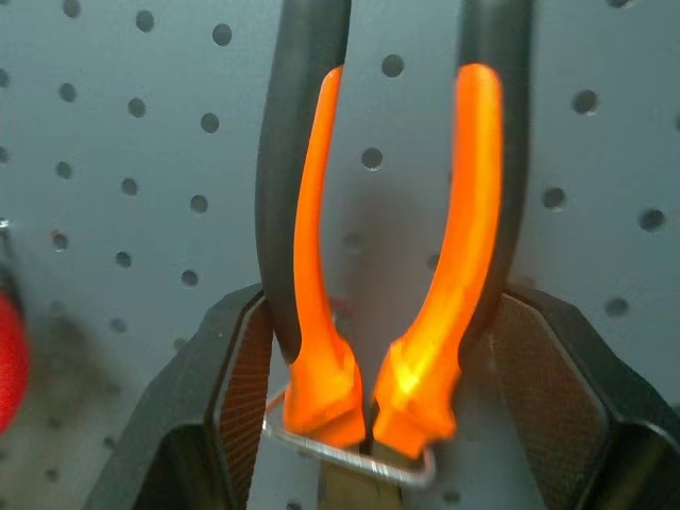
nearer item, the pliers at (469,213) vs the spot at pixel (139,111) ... The pliers at (469,213)
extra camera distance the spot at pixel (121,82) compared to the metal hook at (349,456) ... 2.5 cm
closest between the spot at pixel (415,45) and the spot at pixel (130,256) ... The spot at pixel (415,45)
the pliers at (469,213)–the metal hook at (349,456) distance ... 6.1 cm
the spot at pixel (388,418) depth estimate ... 9.1 cm
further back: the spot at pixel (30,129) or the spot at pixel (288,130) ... The spot at pixel (30,129)
